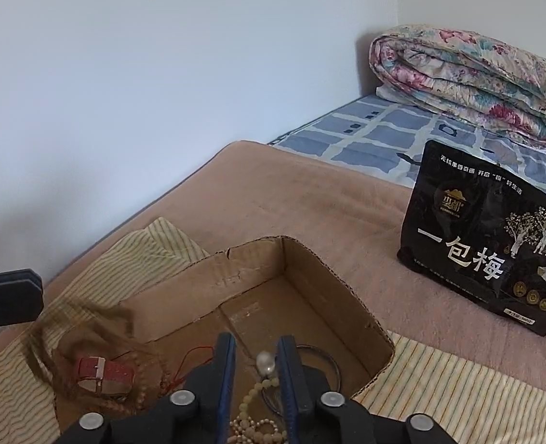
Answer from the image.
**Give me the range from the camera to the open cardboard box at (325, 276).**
Roughly 25.6 centimetres.

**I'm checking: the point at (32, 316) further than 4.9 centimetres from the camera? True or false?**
True.

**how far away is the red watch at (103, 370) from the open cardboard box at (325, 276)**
I get 20.6 centimetres.

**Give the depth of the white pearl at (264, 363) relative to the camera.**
24.3 centimetres, roughly.

